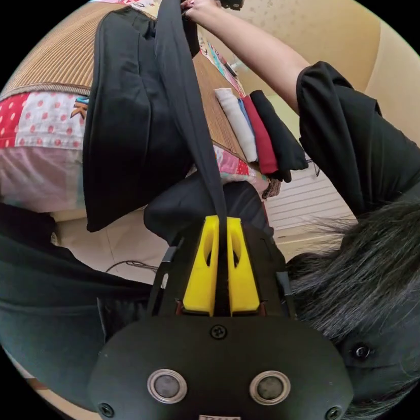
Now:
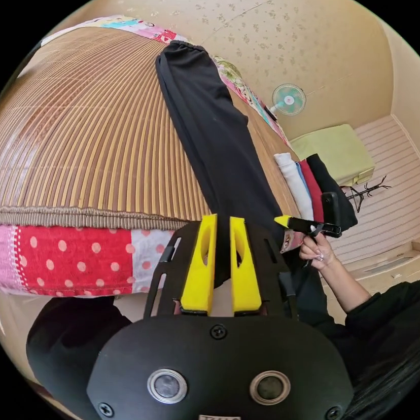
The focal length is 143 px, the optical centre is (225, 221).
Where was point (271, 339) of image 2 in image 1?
on the gripper
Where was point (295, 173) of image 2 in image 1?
[236, 106]
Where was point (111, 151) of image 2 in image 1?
out of view
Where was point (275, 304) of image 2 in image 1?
on the gripper
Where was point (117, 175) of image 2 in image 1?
out of view
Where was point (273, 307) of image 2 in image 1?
on the gripper
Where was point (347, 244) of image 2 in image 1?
[304, 207]
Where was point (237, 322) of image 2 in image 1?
on the gripper
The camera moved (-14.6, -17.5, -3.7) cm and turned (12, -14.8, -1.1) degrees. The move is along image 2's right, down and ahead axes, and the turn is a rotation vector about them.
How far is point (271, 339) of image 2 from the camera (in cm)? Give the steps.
Match in image 1: it moves with the camera, so can't triangulate
Depth ~ 4.2 cm
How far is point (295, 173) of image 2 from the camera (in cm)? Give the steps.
Match in image 1: (236, 106)
Lens distortion: too large to triangulate
Depth ~ 66.8 cm
